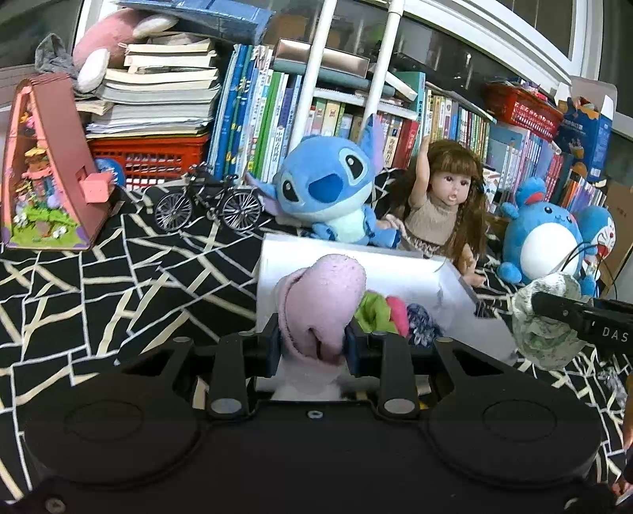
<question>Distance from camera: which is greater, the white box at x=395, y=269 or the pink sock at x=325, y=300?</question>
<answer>the white box</answer>
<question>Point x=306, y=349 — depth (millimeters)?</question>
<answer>127 mm</answer>
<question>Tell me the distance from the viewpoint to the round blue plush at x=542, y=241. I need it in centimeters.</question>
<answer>45.1 cm</answer>
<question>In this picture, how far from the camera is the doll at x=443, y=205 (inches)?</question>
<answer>18.1 in</answer>
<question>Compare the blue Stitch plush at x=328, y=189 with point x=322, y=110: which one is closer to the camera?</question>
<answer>the blue Stitch plush at x=328, y=189</answer>
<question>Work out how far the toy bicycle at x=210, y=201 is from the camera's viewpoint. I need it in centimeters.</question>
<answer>44.0 cm</answer>
